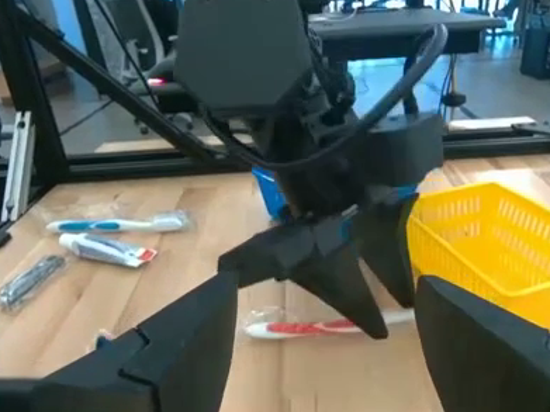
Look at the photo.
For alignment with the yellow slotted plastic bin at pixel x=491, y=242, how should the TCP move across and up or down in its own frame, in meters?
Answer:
0.177 to the right, 0.123 down
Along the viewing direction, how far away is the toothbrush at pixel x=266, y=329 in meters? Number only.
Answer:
0.351
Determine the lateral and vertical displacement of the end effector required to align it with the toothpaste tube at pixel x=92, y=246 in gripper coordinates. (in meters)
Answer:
0.214 to the left, 0.138 down
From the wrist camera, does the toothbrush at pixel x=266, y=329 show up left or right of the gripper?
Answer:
left
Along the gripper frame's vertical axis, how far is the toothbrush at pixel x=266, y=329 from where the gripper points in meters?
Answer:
0.152 down
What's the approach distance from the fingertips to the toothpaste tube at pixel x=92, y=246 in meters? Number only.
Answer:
0.322
